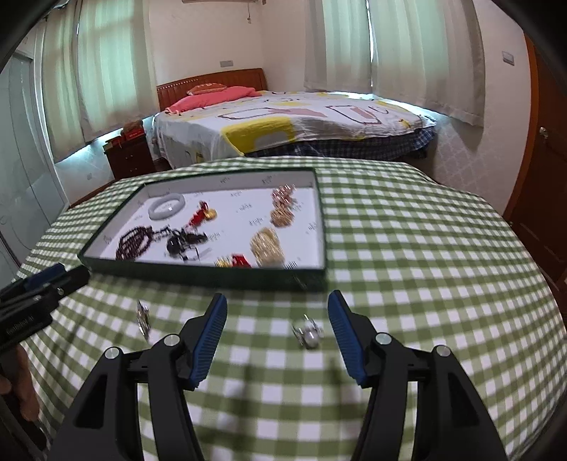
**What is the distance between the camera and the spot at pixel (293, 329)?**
Roughly 16.9 centimeters.

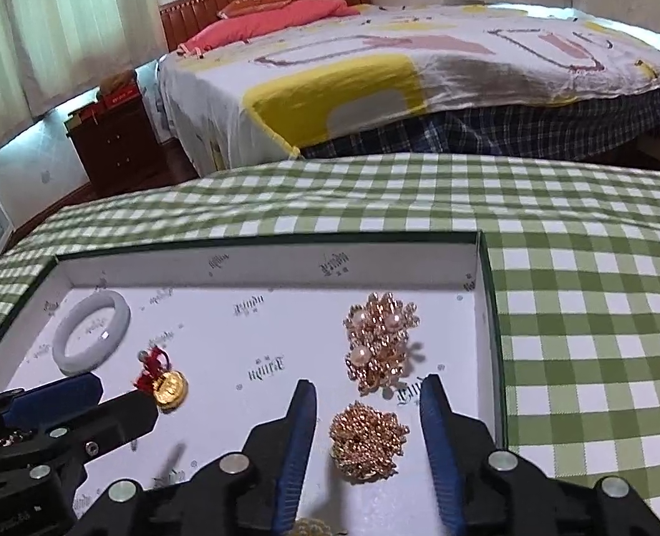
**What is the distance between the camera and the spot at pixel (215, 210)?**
Roughly 32.8 centimeters.

